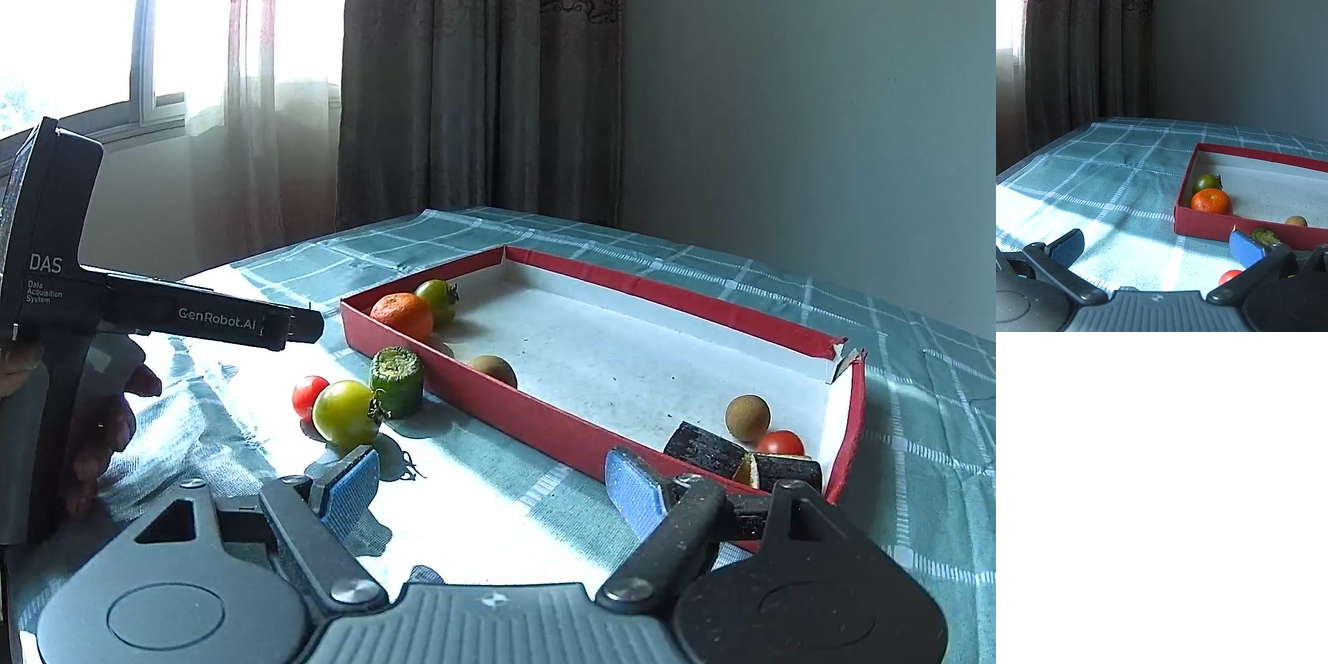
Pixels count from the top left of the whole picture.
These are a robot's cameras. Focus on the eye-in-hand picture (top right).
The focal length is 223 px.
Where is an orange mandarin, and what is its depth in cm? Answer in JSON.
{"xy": [1211, 201], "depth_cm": 21.3}
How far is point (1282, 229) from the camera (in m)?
0.179
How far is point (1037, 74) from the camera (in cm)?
67.1
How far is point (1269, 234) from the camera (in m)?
0.179
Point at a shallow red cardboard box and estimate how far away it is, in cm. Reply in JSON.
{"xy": [1207, 224], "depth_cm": 20.1}
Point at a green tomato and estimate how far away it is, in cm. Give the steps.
Position in the image: (1206, 183)
Edges: (1192, 186), (1218, 180)
Size in pixels = √((1218 − 1192)² + (186 − 180)²) = 27 px
True size ≈ 3.1 cm
Distance from the camera = focal length × true size ÷ size in pixels = 223 × 3.1 ÷ 27 = 25.6 cm
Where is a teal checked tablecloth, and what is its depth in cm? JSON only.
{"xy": [1091, 178], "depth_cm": 31.4}
